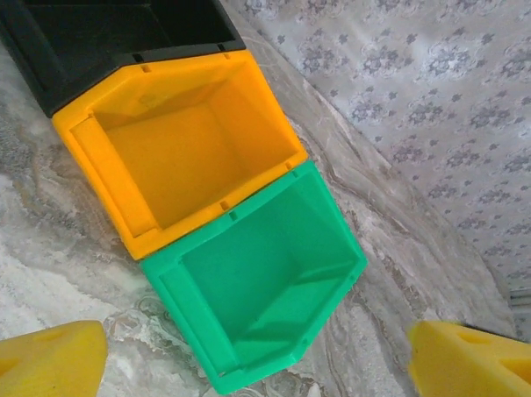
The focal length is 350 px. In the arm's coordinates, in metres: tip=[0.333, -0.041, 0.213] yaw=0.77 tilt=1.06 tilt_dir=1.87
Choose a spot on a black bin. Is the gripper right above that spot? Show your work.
Black bin: at (66, 44)
Going straight down, the gripper lands at: (78, 357)
Offset right in the image ≈ -0.065 m
Offset up in the image ≈ 0.251 m
Image right, in the arm's axes = (cos(yaw), sin(yaw)) = (cos(0.77), sin(0.77)) = (0.718, 0.696)
Image up, in the arm's axes = (-sin(yaw), cos(yaw)) = (-0.696, 0.718)
Move = offset right * image right + offset up * image up = -0.065 * (0.718, 0.696) + 0.251 * (-0.696, 0.718) = (-0.221, 0.135) m
New position = tip + move = (0.333, -0.041) + (-0.221, 0.135) = (0.112, 0.094) m
Distance to move = sqrt((-0.221)^2 + 0.135^2) = 0.259 m
Lined up (within 0.02 m)? 0.259 >= 0.02, so no
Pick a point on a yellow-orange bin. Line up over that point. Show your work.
Yellow-orange bin: at (175, 139)
Going straight down, the gripper lands at: (78, 357)
Offset right in the image ≈ 0.046 m
Offset up in the image ≈ 0.199 m
Image right, in the arm's axes = (cos(yaw), sin(yaw)) = (cos(0.77), sin(0.77)) = (0.718, 0.696)
Image up, in the arm's axes = (-sin(yaw), cos(yaw)) = (-0.696, 0.718)
Move = offset right * image right + offset up * image up = 0.046 * (0.718, 0.696) + 0.199 * (-0.696, 0.718) = (-0.105, 0.175) m
New position = tip + move = (0.333, -0.041) + (-0.105, 0.175) = (0.228, 0.134) m
Distance to move = sqrt((-0.105)^2 + 0.175^2) = 0.204 m
Already lined up (within 0.02 m)? 0.204 >= 0.02, so no
